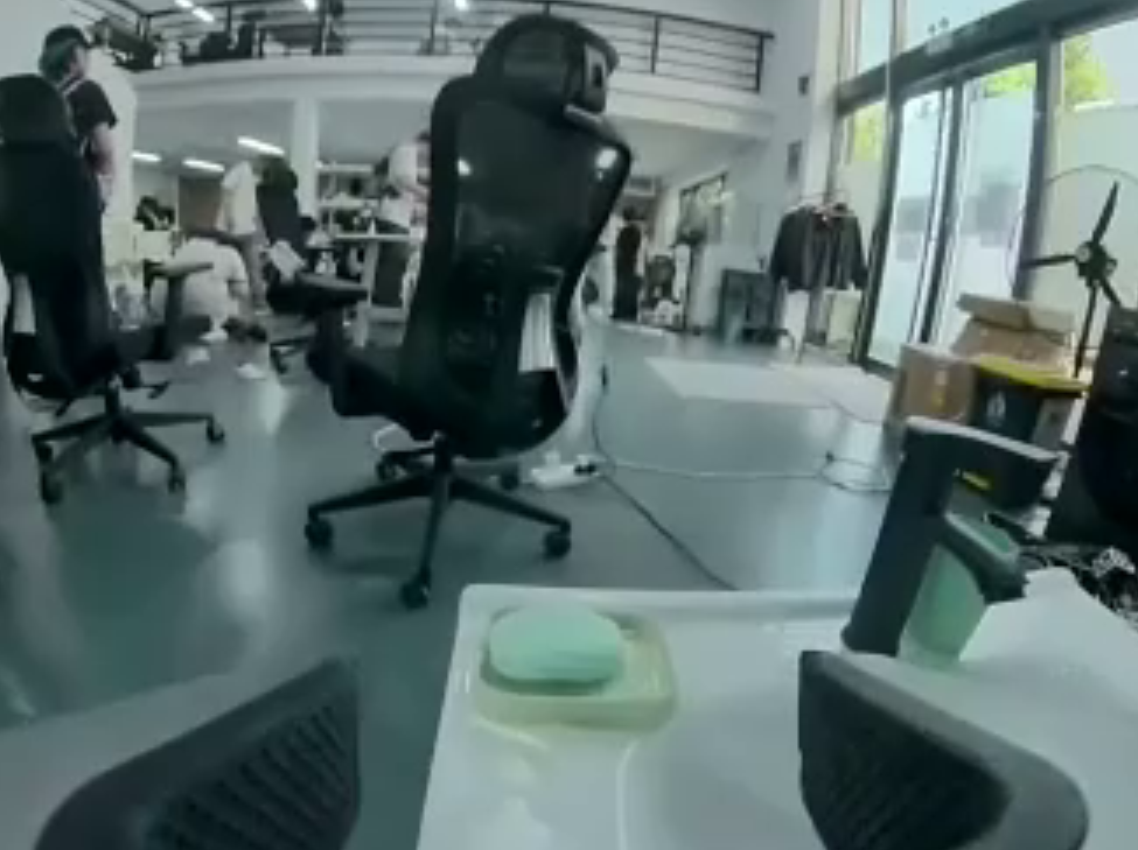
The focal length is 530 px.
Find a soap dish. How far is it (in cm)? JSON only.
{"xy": [639, 694], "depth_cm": 29.7}
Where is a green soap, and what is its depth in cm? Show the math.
Location: (561, 652)
Edge pixels: (488, 650), (621, 650)
Span in pixels = 621 − 488 = 133 px
Actual span ≈ 8.4 cm
Depth = focal length × actual span ÷ span in pixels = 530 × 8.4 ÷ 133 = 33.5 cm
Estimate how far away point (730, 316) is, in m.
6.09
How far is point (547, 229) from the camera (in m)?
1.03
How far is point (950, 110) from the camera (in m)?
3.26
